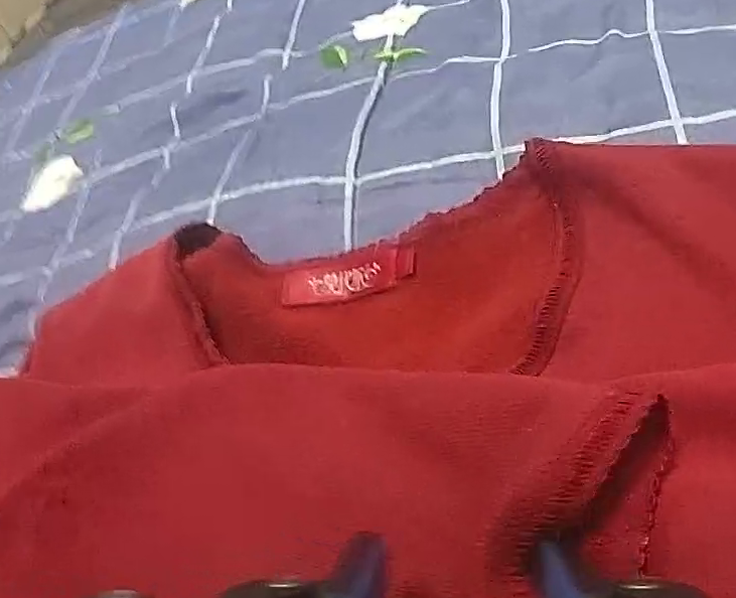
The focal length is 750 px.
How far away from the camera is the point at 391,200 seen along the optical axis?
315 millimetres

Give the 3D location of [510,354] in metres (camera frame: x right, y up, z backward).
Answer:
(0.045, -0.017, -0.236)

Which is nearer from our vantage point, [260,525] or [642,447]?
[642,447]

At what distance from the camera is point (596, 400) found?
16.0 centimetres

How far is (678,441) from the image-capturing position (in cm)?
17.7

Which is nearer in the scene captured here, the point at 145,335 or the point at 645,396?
the point at 645,396

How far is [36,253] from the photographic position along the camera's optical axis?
0.447 meters

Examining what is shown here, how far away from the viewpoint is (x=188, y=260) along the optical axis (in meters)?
0.324

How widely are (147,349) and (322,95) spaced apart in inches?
6.48

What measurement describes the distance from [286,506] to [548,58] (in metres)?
0.237

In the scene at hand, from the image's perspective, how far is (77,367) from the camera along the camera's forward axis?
32.6 centimetres

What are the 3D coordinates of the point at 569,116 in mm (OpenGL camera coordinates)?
(81, 76, -297)

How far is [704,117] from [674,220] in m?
0.066

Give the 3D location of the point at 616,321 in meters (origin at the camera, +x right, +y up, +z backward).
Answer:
(0.075, -0.006, -0.221)

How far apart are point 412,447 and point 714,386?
0.265ft

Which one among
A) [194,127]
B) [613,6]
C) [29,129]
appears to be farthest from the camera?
[29,129]

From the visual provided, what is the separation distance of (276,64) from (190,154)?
7.3 centimetres

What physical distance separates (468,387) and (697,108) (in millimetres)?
167

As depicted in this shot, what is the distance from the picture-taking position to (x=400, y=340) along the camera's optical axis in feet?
0.860

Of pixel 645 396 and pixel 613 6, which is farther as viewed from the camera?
pixel 613 6

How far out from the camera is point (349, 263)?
0.296 meters

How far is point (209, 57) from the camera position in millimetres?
481

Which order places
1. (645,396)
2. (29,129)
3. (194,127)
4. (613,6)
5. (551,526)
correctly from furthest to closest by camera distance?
(29,129) → (194,127) → (613,6) → (645,396) → (551,526)
